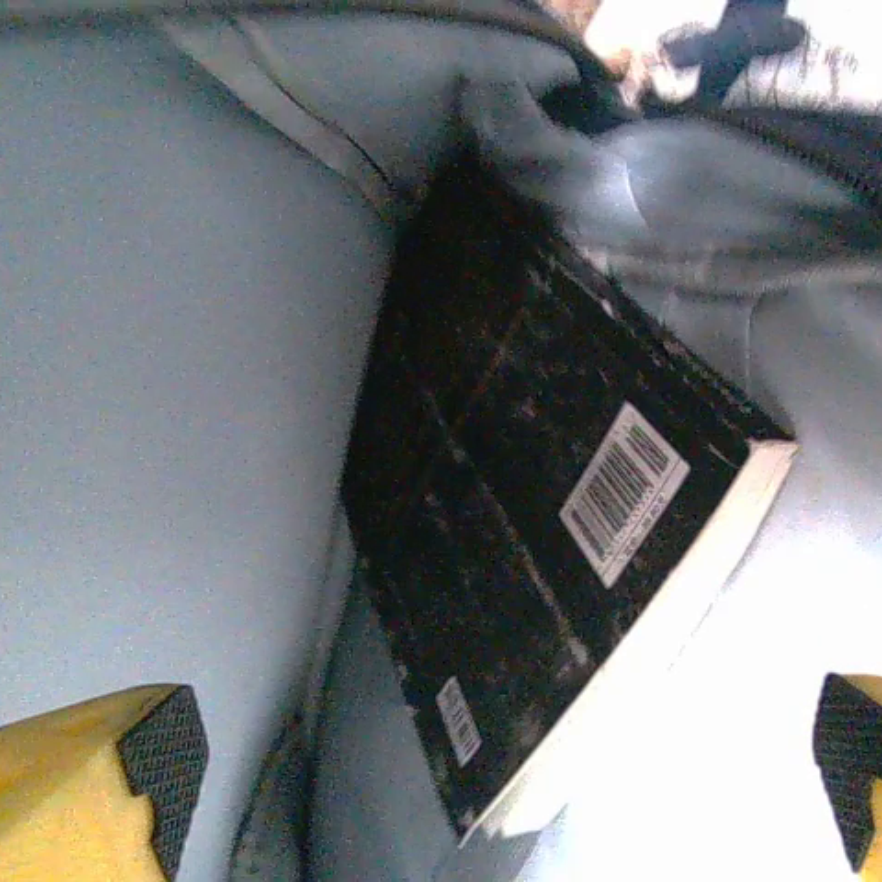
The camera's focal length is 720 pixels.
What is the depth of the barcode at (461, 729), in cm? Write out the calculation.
Actual size ≈ 2.4 cm
Edges: (445, 683), (471, 757)
Size in the image = sqrt((471 - 445)^2 + (757 - 683)^2) = 78 px
Distance = focal length * actual size / size in the image = 720 * 2.4 / 78 = 22.2 cm
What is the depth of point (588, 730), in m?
0.179
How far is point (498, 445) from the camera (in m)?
0.221
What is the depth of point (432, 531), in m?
0.243
